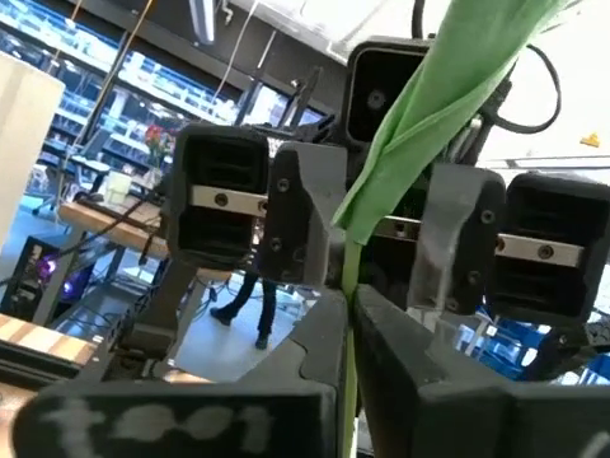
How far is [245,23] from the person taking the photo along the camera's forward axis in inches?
159.23

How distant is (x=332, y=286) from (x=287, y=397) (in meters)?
0.08

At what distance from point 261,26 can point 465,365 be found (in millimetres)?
4522

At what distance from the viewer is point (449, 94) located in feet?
0.35

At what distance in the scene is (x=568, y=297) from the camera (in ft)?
0.57

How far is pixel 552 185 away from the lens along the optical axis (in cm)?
16.6

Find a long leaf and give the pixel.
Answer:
(440,89)

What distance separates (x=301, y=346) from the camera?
7.1 cm

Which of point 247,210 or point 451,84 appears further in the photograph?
point 247,210

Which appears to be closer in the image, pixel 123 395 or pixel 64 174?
pixel 123 395

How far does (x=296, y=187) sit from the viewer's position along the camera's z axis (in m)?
0.17

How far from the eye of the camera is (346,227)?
0.390ft

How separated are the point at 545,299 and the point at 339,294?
13.1 cm

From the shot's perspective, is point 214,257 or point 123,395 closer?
point 123,395

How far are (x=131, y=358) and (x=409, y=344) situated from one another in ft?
2.14

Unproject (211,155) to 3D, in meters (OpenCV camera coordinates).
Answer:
(-0.042, -0.033, 0.188)

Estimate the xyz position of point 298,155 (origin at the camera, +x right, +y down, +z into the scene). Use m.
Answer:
(-0.003, -0.029, 0.167)

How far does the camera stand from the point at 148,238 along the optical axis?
184.3 centimetres
